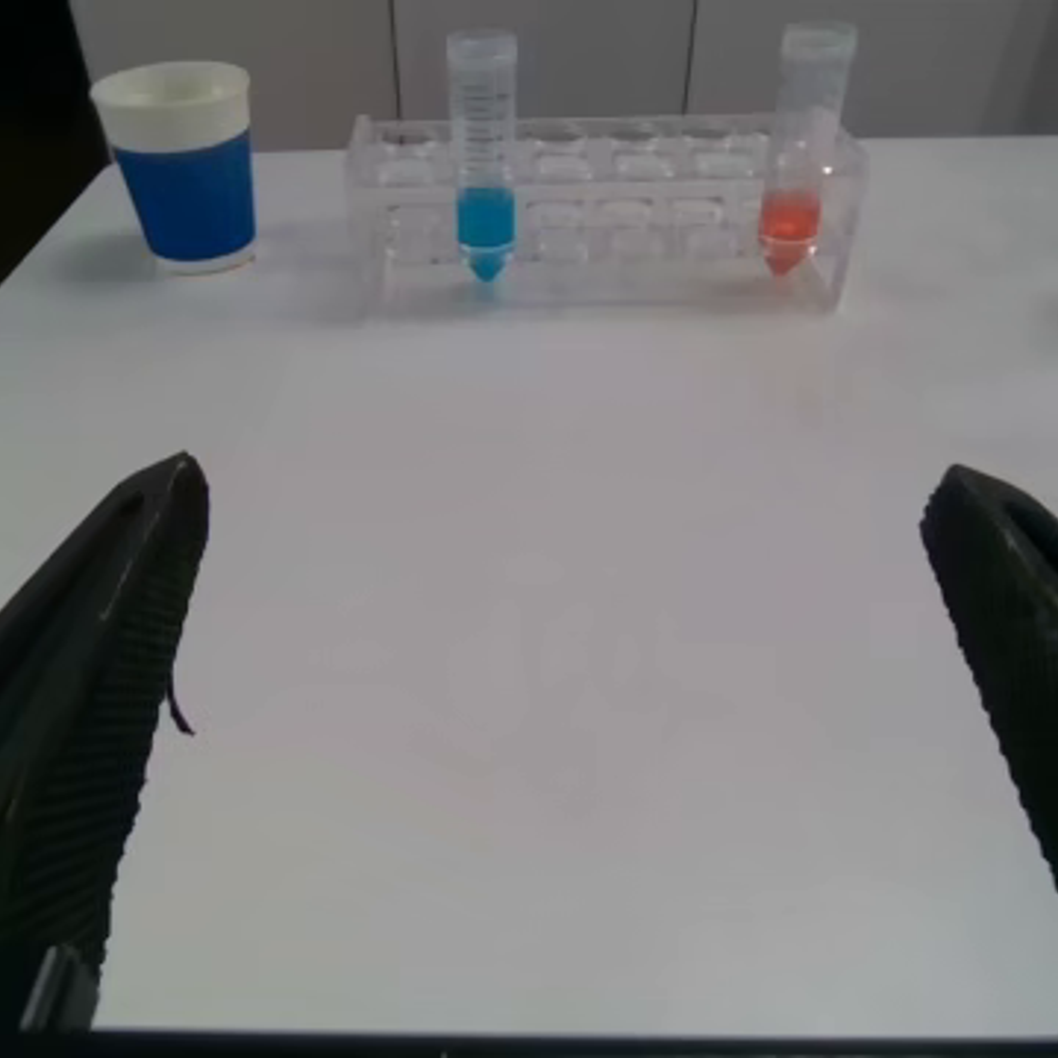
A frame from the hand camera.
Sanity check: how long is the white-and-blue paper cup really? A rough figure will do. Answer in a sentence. End to end, the white-and-blue paper cup spans about 107 mm.
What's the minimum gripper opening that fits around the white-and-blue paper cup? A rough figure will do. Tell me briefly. In reality, the white-and-blue paper cup is 64 mm wide.
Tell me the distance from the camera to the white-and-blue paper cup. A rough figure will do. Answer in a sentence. The range from the camera to the white-and-blue paper cup is 468 mm.
